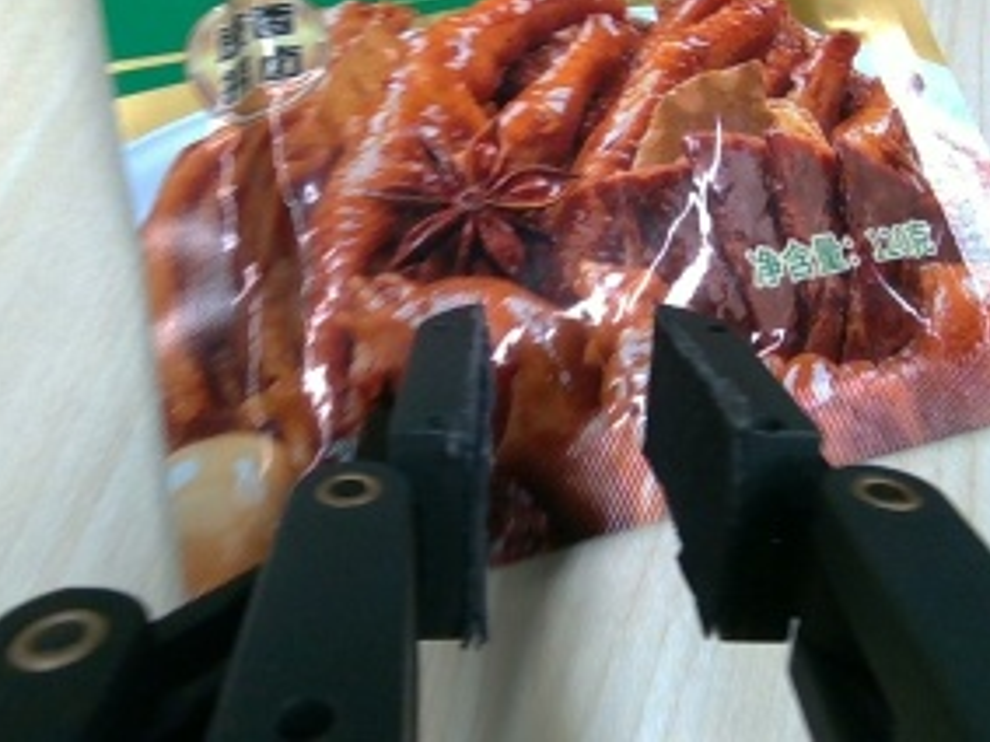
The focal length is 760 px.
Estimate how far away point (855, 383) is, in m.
0.132
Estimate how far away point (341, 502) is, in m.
0.068
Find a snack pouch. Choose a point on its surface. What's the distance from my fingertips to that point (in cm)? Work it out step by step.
Where the fingertips would meet: pixel (568, 372), depth ≈ 11.4 cm
Snack pouch: pixel (568, 113), depth ≈ 13.5 cm
Forward = object depth - fingertip depth = 13.5 - 11.4 = 2.1 cm
Right of the fingertips ≈ 0.2 cm
Down from the fingertips ≈ -4.5 cm
Total distance = sqrt(forward^2 + right^2 + down^2) = sqrt(2.1^2 + 0.2^2 + (-4.5)^2) = 5.0 cm
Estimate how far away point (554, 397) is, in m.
0.123
